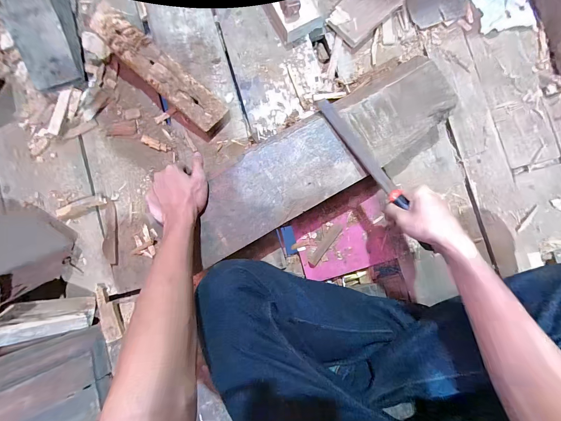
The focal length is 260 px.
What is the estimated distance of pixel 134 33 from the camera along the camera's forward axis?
483 millimetres

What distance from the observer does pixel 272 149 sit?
0.444m

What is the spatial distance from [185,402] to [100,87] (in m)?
0.606

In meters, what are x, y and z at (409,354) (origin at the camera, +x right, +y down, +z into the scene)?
(0.198, 0.222, 0.397)

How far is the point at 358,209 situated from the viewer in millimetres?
523

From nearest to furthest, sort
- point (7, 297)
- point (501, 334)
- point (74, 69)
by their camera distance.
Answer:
point (501, 334)
point (7, 297)
point (74, 69)

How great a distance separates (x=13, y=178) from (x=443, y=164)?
913mm

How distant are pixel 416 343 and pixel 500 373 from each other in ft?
0.393

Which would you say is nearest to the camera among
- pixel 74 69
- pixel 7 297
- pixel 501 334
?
pixel 501 334

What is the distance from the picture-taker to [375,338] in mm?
405

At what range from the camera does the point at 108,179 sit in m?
0.541

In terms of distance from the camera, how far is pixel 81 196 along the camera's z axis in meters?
0.539

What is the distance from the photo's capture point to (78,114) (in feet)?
1.767

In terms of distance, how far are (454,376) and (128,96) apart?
772 mm

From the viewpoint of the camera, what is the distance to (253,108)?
0.534 meters

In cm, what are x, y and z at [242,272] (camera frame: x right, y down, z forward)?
(-5.4, 8.8, 36.6)

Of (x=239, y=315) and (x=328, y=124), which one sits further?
(x=328, y=124)

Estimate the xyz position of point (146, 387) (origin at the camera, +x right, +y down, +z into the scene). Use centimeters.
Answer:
(-10.2, 13.6, 19.8)

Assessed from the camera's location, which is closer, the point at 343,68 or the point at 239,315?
the point at 239,315

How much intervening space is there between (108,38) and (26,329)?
53.4 centimetres

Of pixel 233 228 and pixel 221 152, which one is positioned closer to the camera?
pixel 233 228

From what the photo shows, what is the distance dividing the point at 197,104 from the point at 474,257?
51.2cm

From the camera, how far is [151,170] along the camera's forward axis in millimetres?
532
